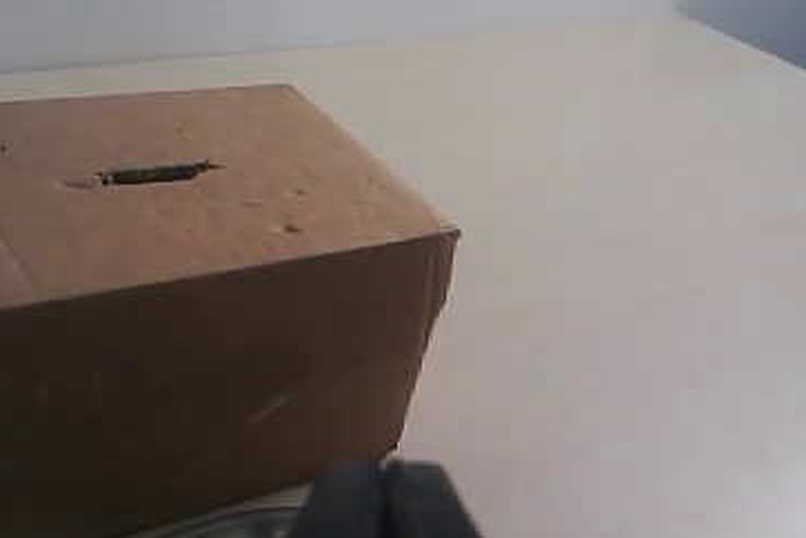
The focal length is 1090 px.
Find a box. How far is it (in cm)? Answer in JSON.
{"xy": [107, 316], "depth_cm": 32.4}
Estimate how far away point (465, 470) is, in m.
0.438
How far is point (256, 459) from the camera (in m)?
0.395
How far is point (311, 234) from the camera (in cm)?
37.0
